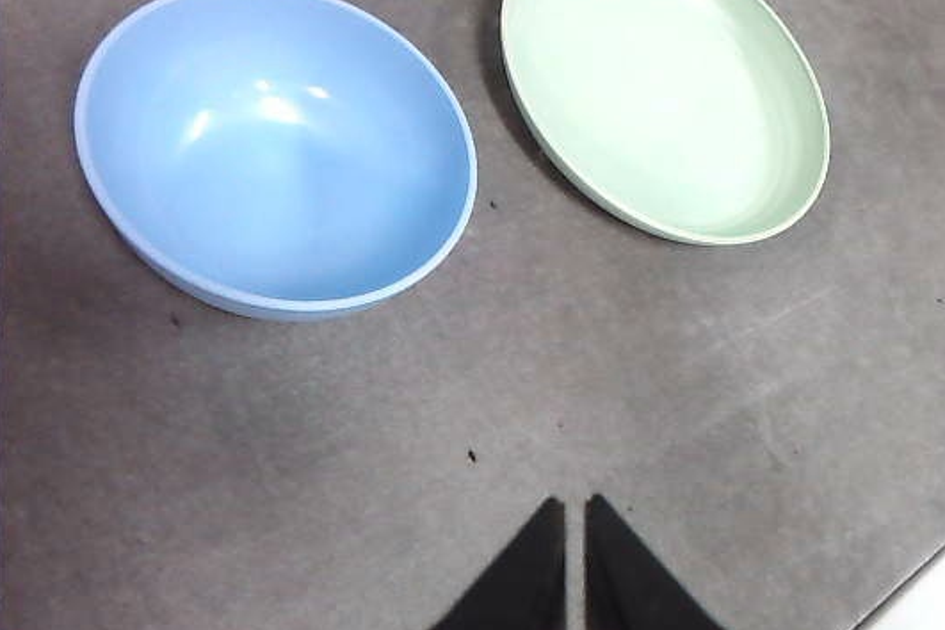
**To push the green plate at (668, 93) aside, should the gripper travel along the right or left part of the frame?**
Right.

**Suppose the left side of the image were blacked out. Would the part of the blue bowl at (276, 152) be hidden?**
Yes.

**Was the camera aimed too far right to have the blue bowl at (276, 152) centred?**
Yes.

